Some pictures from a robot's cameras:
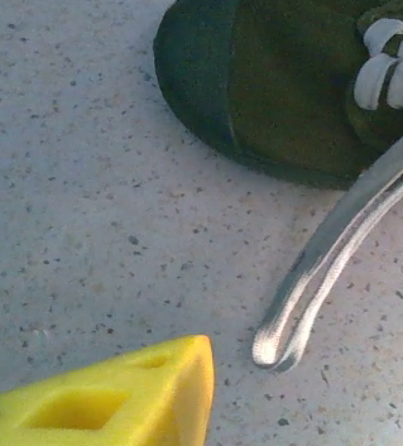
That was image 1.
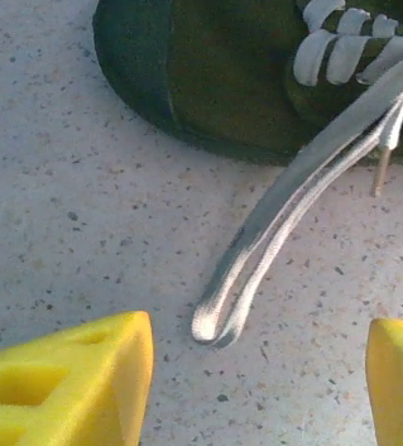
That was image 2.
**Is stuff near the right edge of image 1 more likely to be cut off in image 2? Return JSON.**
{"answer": "no"}

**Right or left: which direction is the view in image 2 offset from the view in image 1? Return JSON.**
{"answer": "right"}

